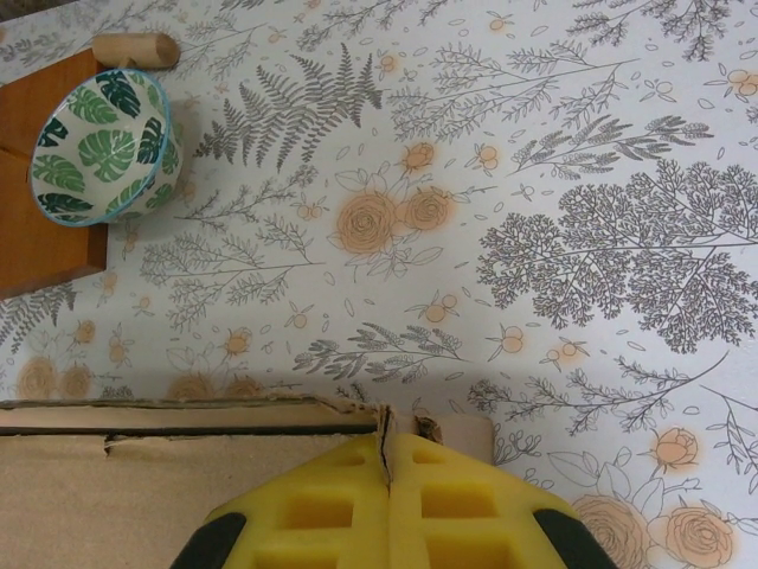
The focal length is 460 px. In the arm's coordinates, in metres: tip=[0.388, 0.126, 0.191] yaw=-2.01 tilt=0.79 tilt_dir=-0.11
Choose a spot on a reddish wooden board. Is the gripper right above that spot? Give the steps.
Reddish wooden board: pixel (43, 254)
Where the gripper would land: (482, 437)
Error right in the image ≈ -0.333 m
Error up in the image ≈ 0.141 m
Image right, in the arm's axes = (cos(yaw), sin(yaw)) = (cos(-2.01), sin(-2.01)) = (-0.425, -0.905)
Image up, in the arm's axes = (-sin(yaw), cos(yaw)) = (0.905, -0.425)
Move = error right · image right + error up · image up = -0.333 · (-0.425, -0.905) + 0.141 · (0.905, -0.425) = (0.269, 0.241) m
Target = tip + move = (0.388, 0.126) + (0.269, 0.241) = (0.657, 0.367) m
Distance to move = √(0.269² + 0.241²) = 0.361 m
Lined up (within 0.02 m)? 0.361 ≥ 0.02, so no
